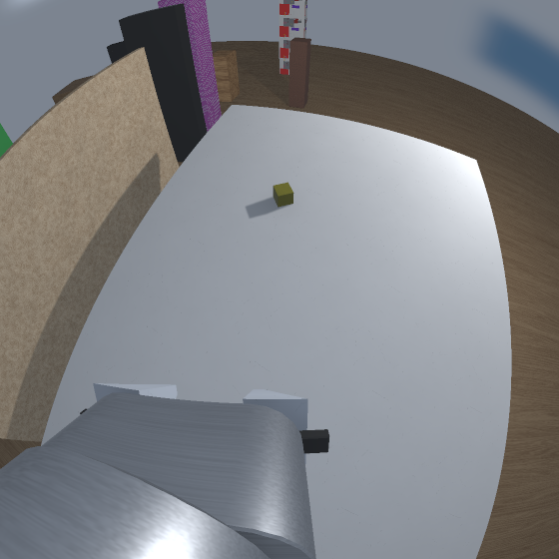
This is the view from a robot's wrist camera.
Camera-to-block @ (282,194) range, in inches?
18.3 inches
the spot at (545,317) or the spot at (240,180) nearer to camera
the spot at (240,180)
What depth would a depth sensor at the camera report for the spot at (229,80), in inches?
81.9 inches
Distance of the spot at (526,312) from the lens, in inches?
49.9 inches
